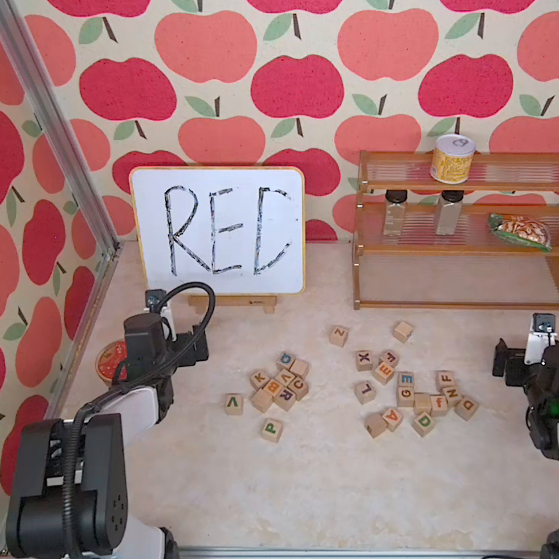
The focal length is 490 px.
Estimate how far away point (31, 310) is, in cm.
93.5
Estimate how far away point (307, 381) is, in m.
0.981
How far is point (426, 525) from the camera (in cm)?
81.5
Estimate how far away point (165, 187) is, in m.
0.961
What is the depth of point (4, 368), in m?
0.862
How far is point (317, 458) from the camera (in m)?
0.891
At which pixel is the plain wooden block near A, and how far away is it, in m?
(375, 425), 0.909 m
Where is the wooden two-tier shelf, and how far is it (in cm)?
(520, 203), 117.1 cm
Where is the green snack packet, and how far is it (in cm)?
(526, 231), 96.5 cm
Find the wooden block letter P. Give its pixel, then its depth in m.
(270, 430), 0.889 m
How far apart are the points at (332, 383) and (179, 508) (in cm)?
35.7
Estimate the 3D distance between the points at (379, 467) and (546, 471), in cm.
29.6
